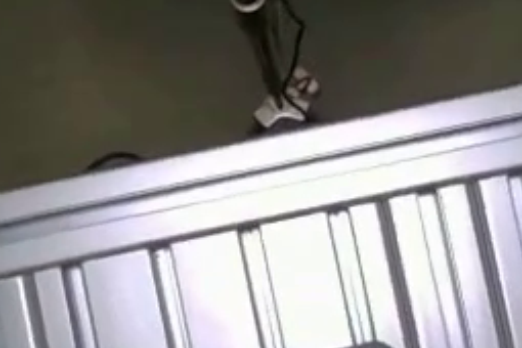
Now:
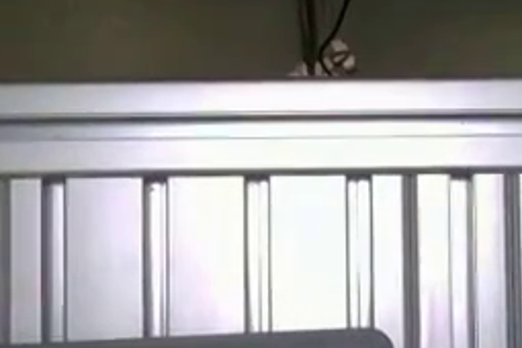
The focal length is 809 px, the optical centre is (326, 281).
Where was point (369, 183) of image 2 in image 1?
[347, 214]
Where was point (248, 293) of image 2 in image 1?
[261, 331]
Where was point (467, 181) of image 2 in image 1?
[434, 195]
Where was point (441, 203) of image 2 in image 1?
[414, 219]
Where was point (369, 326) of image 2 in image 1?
[372, 340]
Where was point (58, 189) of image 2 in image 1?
[76, 272]
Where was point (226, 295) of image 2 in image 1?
[242, 337]
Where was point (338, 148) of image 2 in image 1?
[313, 189]
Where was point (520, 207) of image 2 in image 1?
[485, 209]
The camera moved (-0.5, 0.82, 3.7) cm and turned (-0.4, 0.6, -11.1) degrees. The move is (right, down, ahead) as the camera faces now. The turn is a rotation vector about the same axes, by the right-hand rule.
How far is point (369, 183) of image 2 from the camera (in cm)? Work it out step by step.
In image 1: (347, 214)
Lens distortion: small
Corrected for the turn = (347, 214) rotated by (0.4, -0.6, 11.1) degrees = (352, 213)
Parallax in y = 213 - 183 = 30 px
Pixels from centre = 213 - 281 = -68 px
Depth = (focal length * move down - pixels from centre * move ahead) / parallax = (809 * 0.82 - (-68) * 3.7) / 30 = (663.38 - (-251.6)) / 30 = 914.98 / 30 = 30.5 cm
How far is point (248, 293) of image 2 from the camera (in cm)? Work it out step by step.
In image 1: (261, 331)
Lens distortion: small
Corrected for the turn = (261, 331) rotated by (0.4, -0.6, 11.1) degrees = (245, 311)
Parallax in y = 311 - 293 = 18 px
Pixels from centre = 311 - 281 = 30 px
Depth = (focal length * move down - pixels from centre * move ahead) / parallax = (809 * 0.82 - 30 * 3.7) / 18 = (663.38 - 111) / 18 = 552.38 / 18 = 30.7 cm
